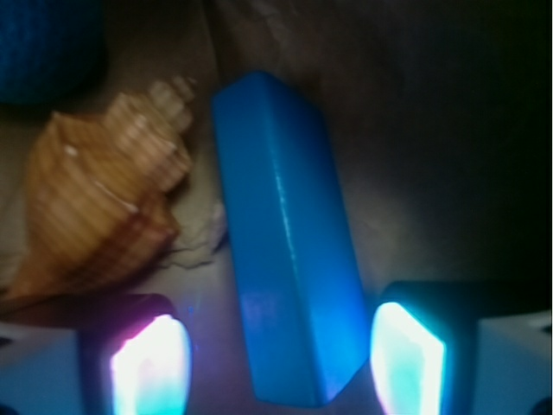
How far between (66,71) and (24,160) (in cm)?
3.1

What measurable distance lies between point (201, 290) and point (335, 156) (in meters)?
0.05

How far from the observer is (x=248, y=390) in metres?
0.07

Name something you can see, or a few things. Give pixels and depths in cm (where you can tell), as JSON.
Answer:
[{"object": "brown seashell", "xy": [94, 199]}, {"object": "blue ball", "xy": [48, 42], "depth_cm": 7.0}, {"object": "blue block", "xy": [289, 259], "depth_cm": 5.3}]

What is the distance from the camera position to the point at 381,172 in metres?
0.07

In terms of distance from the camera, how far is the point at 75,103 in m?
0.09

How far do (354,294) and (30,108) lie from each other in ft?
0.37

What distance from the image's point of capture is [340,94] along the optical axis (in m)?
0.07

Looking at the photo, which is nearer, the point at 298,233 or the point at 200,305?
the point at 298,233

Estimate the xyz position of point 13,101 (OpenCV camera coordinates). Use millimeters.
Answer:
(-76, -34, 79)

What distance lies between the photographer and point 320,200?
6.4 cm

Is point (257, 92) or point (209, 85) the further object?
point (209, 85)

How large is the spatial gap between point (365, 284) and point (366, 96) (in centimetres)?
4.7

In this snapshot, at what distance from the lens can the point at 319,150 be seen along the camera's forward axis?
6.9cm

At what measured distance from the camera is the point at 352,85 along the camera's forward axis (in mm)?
71

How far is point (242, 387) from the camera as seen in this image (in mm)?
73

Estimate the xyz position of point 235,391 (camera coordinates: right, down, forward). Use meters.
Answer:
(-0.007, 0.047, 0.073)

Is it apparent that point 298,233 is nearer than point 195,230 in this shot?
Yes
